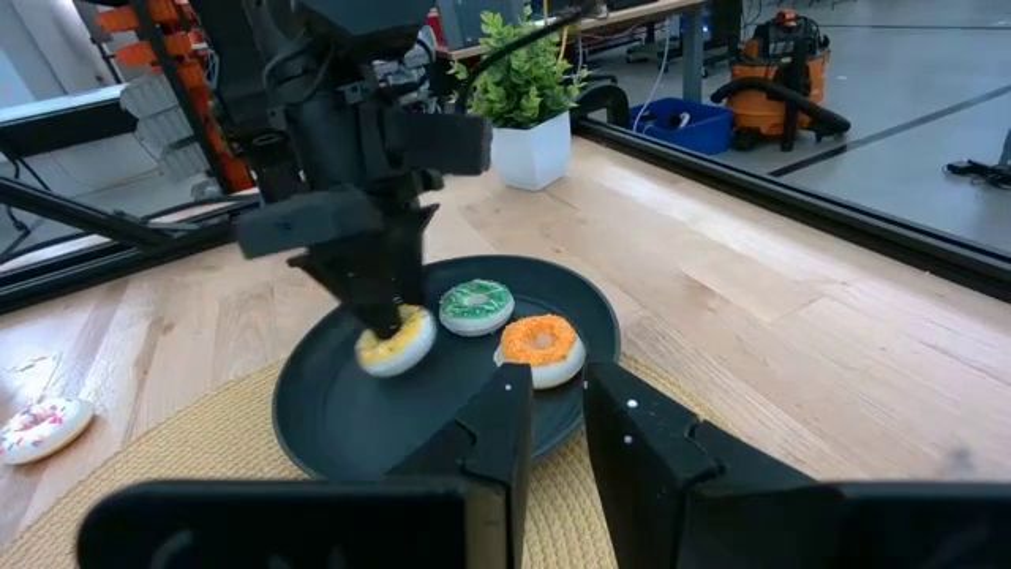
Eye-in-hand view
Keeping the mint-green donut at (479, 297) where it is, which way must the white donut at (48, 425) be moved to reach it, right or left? Right.
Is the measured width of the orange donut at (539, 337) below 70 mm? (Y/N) Y.
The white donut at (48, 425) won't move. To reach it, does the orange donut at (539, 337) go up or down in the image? Down.
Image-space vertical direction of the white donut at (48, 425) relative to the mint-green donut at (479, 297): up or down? Down.
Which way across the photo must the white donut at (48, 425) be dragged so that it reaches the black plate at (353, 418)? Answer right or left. Right.
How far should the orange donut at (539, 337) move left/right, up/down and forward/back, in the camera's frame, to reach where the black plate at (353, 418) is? Left by 103 mm, down by 44 mm, back by 4 mm.
